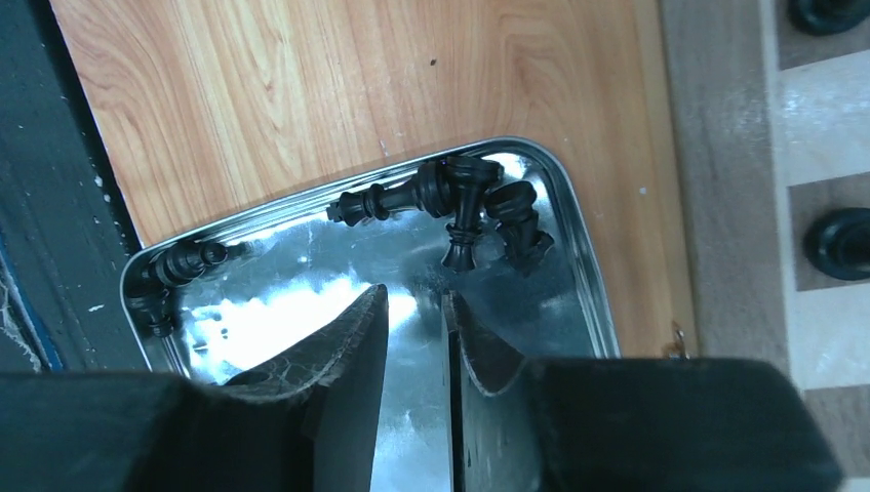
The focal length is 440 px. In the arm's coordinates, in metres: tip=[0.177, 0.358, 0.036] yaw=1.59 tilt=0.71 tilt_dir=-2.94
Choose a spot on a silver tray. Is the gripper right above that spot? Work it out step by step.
Silver tray: at (276, 292)
Where the gripper would land: (422, 282)
Gap right in the picture ≈ -0.061 m
Gap up in the picture ≈ -0.007 m
Picture right, in the arm's axes = (cos(yaw), sin(yaw)) = (cos(1.59), sin(1.59)) = (-0.019, 1.000)
Picture up, in the arm's axes = (-sin(yaw), cos(yaw)) = (-1.000, -0.019)
Move = gap right × picture right + gap up × picture up = -0.061 × (-0.019, 1.000) + (-0.007) × (-1.000, -0.019) = (0.008, -0.061) m
New position = tip + move = (0.177, 0.358) + (0.008, -0.061) = (0.185, 0.297) m
Length of the move = √(0.008² + (-0.061)²) = 0.062 m
Lined up (within 0.02 m)? 0.062 ≥ 0.02, so no
